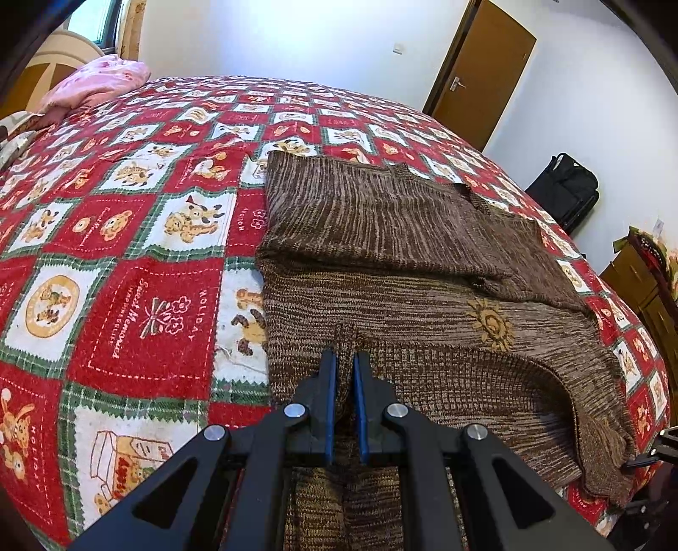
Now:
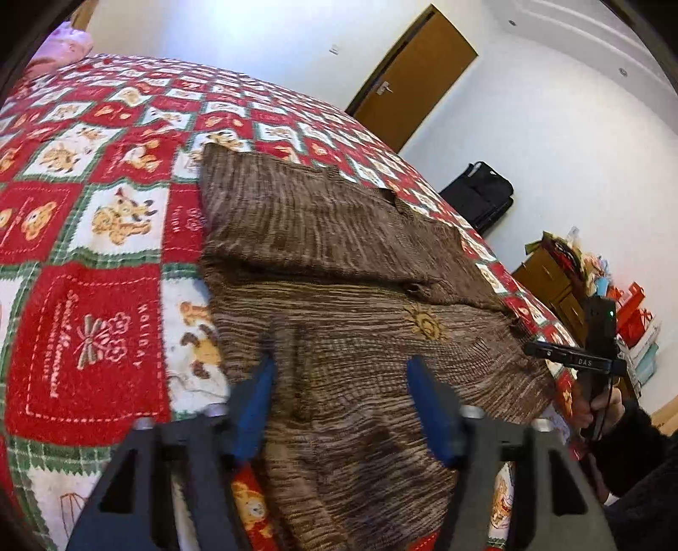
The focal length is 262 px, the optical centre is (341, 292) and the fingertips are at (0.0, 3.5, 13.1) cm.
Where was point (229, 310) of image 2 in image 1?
[279, 296]
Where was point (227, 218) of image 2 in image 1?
[284, 216]
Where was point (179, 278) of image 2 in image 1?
[239, 269]
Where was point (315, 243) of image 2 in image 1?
[374, 236]
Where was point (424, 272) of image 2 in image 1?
[492, 265]
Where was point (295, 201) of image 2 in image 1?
[356, 197]
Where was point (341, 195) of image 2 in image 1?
[409, 191]
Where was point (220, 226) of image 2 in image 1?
[277, 222]
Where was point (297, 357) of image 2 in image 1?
[339, 342]
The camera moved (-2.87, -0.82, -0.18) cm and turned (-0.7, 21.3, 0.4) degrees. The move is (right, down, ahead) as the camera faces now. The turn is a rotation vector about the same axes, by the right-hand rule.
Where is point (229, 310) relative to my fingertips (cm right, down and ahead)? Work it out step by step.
Same point in image 1: (279, 296)
Lens distortion: too large to triangulate
Depth by eye ≈ 12.7 cm
Right of the camera ≈ -5.8 cm
Down from the camera ≈ 0.9 cm
From the fingertips = (right, down, depth) - fingertips = (-5.8, 0.9, 12.7) - (0.0, 3.5, 13.1) = (-5.8, -2.6, -0.4) cm
If I closed now, would that point be between the fingertips? no
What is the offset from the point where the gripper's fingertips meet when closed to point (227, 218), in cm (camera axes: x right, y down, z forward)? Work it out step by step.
Same point in image 1: (284, 216)
Lens distortion: too large to triangulate
Depth by eye ≈ 14.8 cm
Right of the camera ≈ -7.2 cm
Down from the camera ≈ -4.6 cm
From the fingertips = (right, down, depth) - fingertips = (-7.2, -4.6, 14.8) - (0.0, 3.5, 13.1) = (-7.2, -8.1, 1.7) cm
If I closed now, would that point be between the fingertips? no
